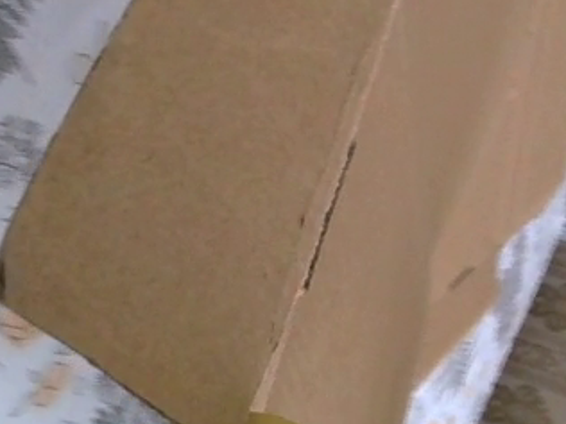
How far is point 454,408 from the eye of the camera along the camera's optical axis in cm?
61.2

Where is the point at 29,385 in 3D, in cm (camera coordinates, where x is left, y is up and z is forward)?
(7.1, -4.8, 18.9)

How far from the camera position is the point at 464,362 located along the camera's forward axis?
1.967ft

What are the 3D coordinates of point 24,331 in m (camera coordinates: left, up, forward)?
(0.069, -0.032, 0.182)

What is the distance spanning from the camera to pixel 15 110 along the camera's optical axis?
0.162 m

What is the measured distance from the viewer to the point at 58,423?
203 mm

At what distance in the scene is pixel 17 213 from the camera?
0.168m

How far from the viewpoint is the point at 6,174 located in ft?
0.540

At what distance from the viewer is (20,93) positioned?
16.2 centimetres

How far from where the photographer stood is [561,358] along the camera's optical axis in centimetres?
78.7

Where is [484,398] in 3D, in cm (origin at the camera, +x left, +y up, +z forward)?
(-19.5, -18.2, 70.2)

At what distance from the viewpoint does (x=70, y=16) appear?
0.169 m
